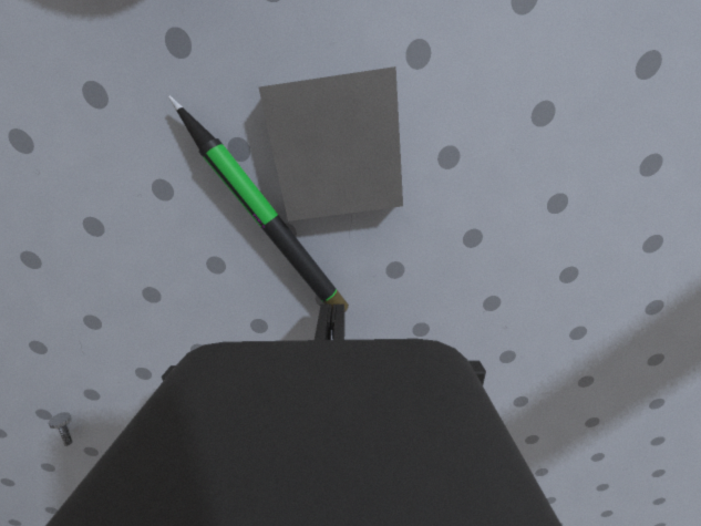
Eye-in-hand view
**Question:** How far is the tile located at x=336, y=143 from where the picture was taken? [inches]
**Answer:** approx. 4.2 in

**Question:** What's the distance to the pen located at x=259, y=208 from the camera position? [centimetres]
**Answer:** approx. 11.7 cm

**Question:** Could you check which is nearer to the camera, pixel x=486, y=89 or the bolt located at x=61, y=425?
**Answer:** pixel x=486, y=89

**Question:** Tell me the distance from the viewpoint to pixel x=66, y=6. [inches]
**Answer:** approx. 3.9 in

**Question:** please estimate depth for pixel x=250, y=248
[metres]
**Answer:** approx. 0.135 m

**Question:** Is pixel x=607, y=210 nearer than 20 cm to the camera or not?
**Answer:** yes

